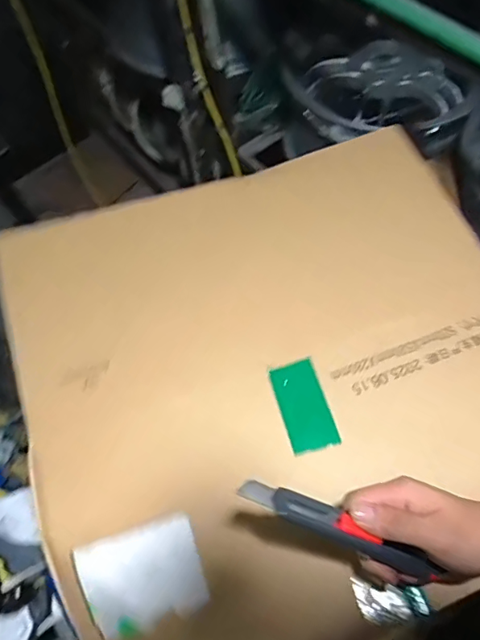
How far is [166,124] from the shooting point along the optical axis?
183.2cm

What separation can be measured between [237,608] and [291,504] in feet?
0.429

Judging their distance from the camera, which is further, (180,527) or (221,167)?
(221,167)

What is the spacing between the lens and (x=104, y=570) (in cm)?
41.4

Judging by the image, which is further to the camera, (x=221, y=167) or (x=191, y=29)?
(x=221, y=167)

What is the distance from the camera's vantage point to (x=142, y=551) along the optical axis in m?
0.419

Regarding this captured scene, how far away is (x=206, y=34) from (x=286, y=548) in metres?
1.034

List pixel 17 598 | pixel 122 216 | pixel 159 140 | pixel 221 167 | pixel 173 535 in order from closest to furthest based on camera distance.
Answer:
pixel 173 535
pixel 122 216
pixel 17 598
pixel 221 167
pixel 159 140

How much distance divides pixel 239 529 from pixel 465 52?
60.3cm

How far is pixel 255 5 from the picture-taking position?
1250 millimetres

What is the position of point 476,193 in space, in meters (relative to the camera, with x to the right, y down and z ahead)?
(0.418, -0.219, 0.855)

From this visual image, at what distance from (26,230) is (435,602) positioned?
557mm

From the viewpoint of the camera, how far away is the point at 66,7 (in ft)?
6.335

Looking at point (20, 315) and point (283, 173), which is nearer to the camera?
point (20, 315)

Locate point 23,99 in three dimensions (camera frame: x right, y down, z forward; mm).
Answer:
(-876, -894, 2166)

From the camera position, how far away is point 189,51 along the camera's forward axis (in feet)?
3.989

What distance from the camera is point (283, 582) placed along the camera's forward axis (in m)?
0.406

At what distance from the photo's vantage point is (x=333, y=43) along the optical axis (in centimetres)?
117.2

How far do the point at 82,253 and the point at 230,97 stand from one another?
3.195ft

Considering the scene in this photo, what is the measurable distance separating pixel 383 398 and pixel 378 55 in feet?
3.055

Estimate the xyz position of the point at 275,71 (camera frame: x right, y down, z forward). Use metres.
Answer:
(0.086, -0.556, 1.151)

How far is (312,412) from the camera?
474 millimetres

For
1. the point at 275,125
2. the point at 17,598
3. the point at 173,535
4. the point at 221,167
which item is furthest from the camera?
the point at 221,167
